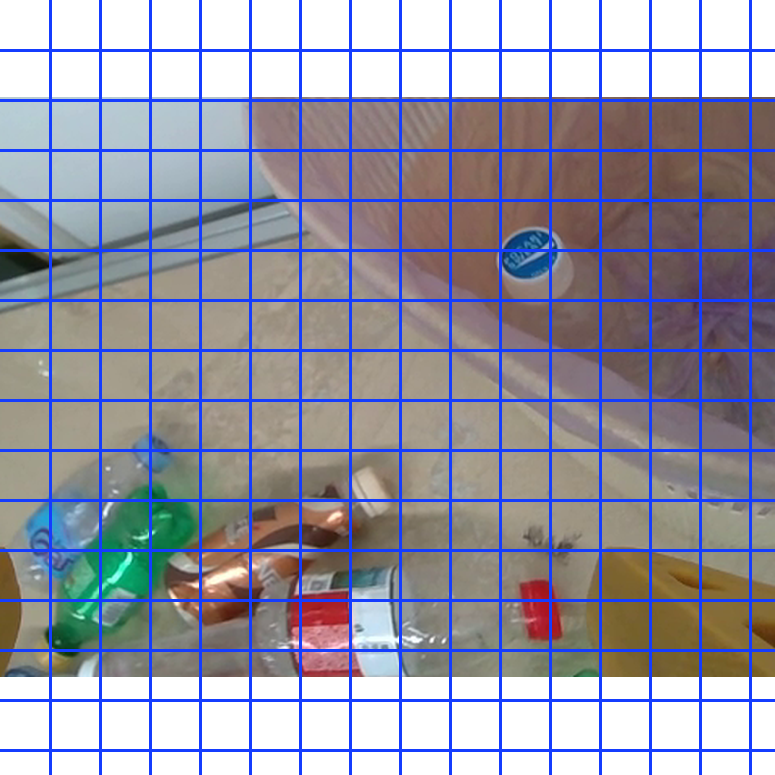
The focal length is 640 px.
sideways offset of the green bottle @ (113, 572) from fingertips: Left by 141mm.
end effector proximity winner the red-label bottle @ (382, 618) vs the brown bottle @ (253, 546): The red-label bottle.
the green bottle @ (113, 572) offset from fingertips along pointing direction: 277mm.
